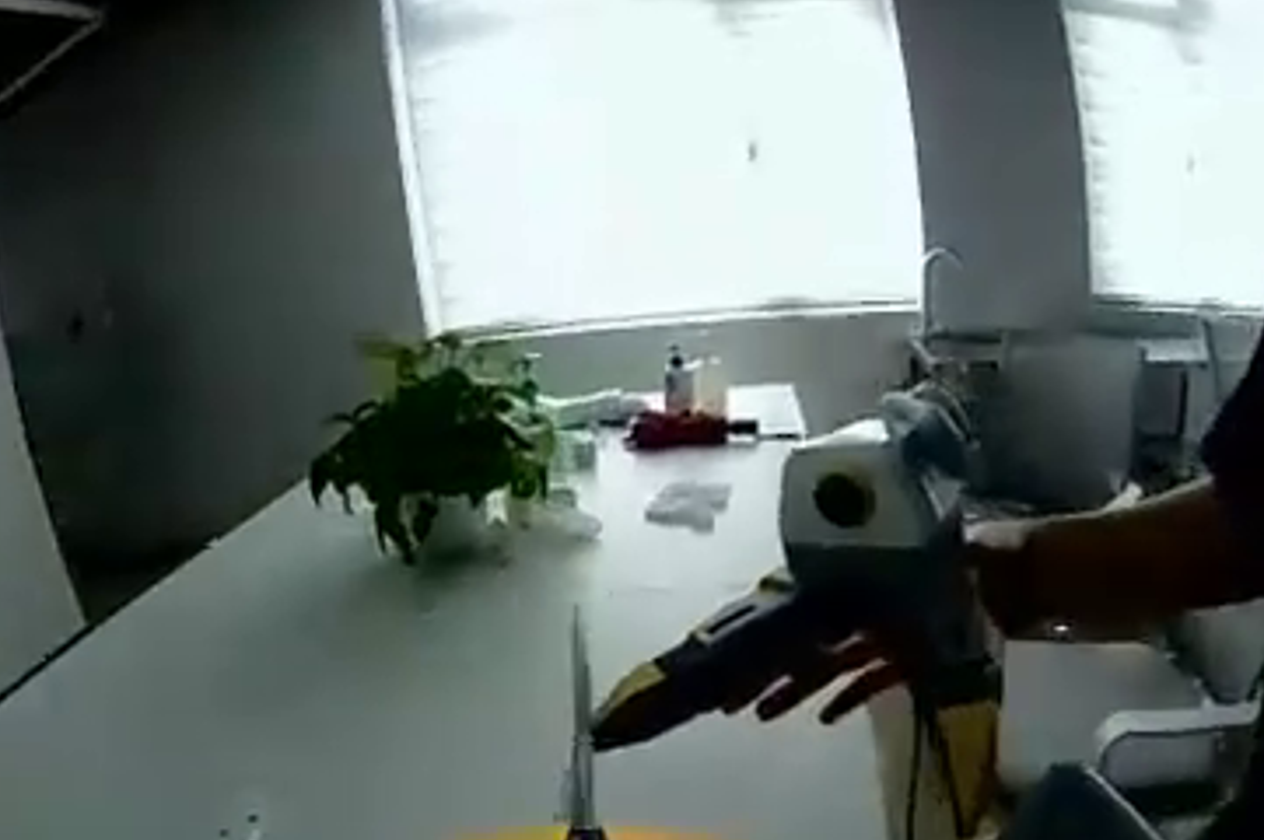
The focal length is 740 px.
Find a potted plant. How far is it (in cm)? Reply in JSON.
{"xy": [456, 435], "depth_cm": 107.6}
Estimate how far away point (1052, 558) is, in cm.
31.9
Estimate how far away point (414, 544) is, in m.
1.104
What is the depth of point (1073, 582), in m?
0.314
